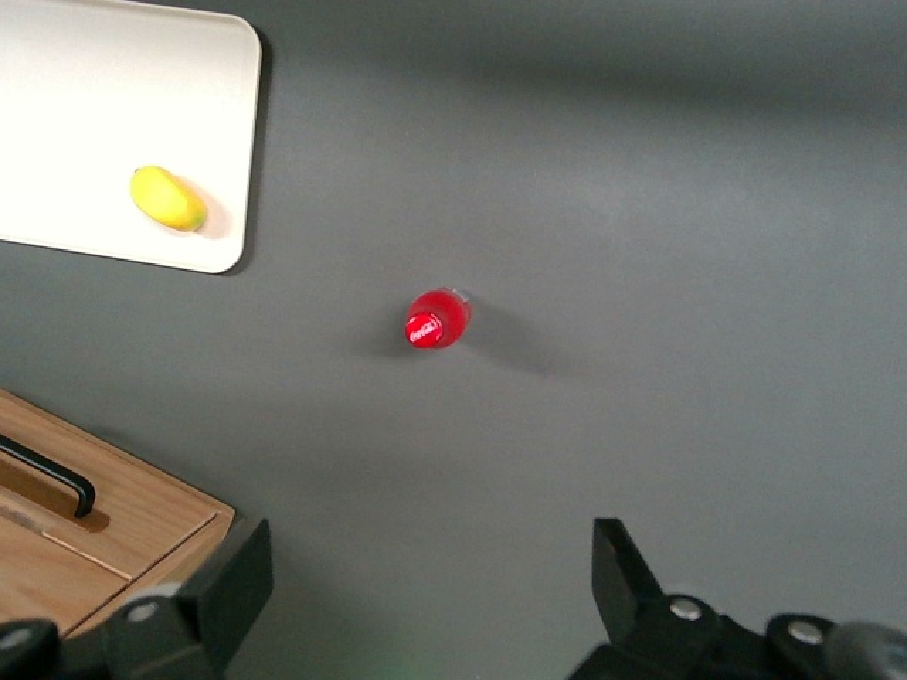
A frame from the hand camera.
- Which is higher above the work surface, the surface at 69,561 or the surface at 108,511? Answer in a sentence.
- It's the surface at 69,561.
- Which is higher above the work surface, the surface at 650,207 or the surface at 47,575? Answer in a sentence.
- It's the surface at 47,575.
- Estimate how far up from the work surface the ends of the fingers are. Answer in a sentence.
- The drop is 44.1 cm.
